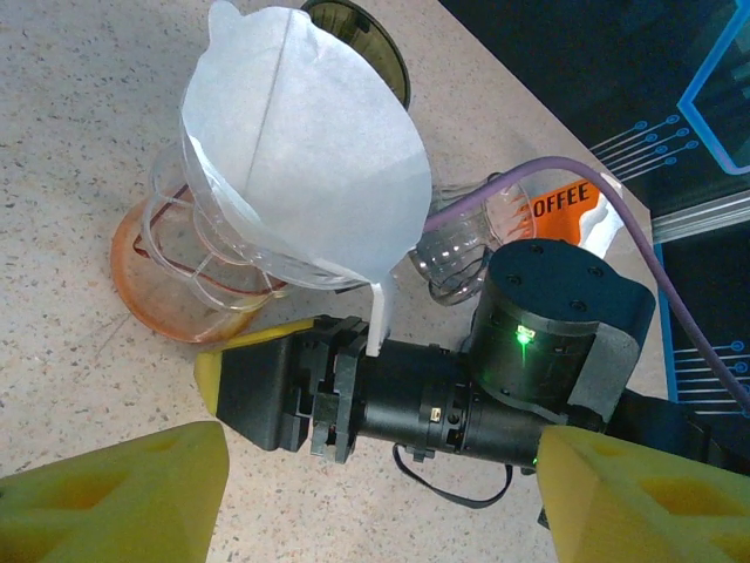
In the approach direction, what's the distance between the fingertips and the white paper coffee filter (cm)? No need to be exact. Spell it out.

Eleven centimetres.

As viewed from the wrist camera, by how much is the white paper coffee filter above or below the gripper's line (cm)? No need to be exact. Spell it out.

Up four centimetres.

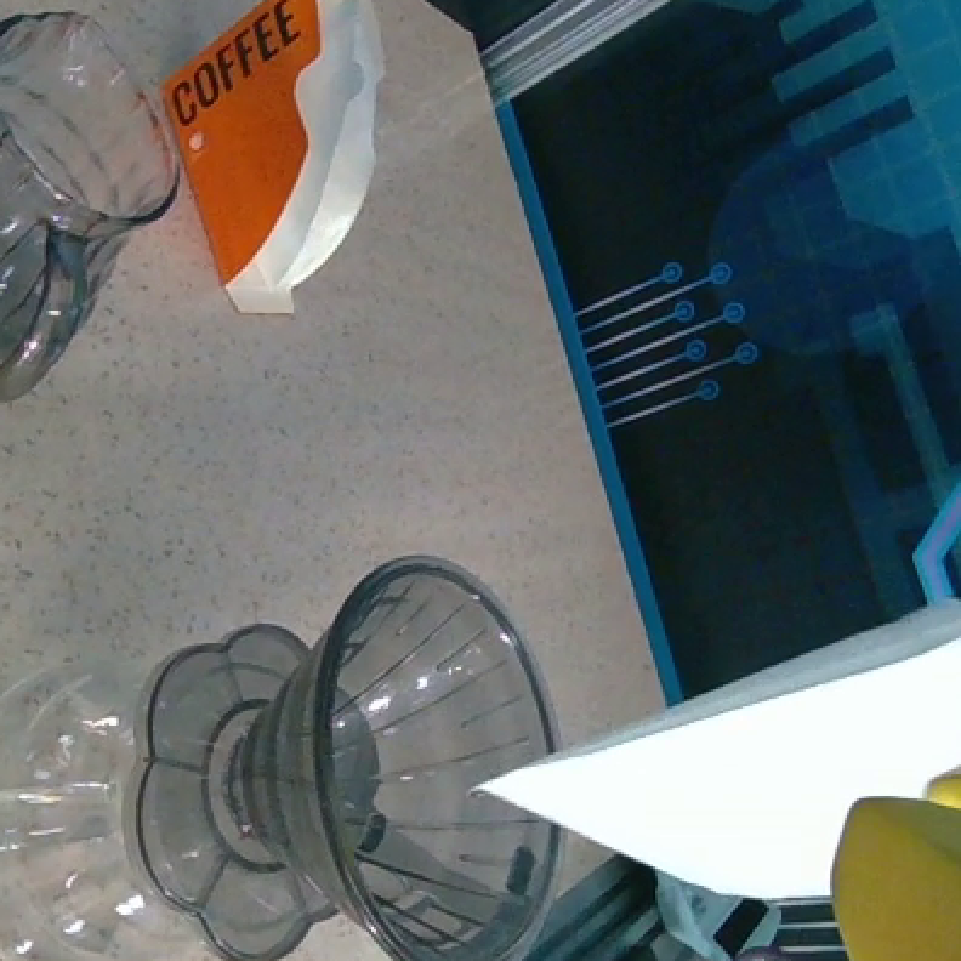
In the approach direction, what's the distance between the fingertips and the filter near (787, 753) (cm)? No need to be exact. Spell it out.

Ten centimetres.

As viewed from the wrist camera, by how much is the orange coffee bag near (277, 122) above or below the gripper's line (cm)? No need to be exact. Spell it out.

Up three centimetres.

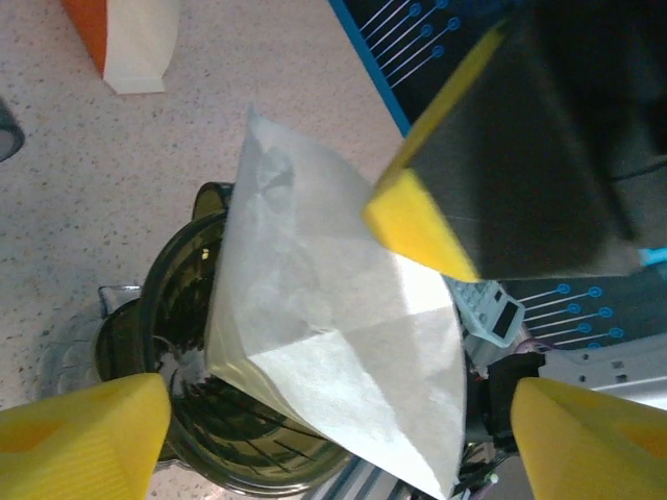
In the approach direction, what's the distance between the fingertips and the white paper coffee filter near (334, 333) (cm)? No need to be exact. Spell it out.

Three centimetres.

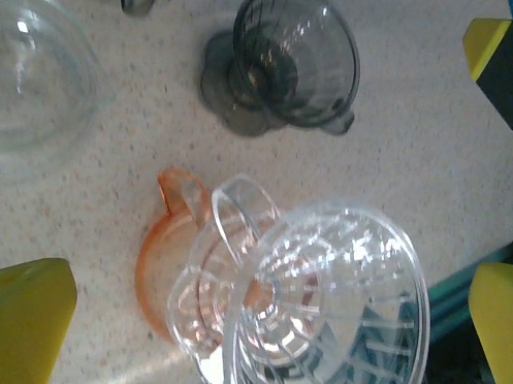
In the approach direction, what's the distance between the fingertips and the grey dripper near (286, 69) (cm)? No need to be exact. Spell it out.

Twenty-six centimetres.

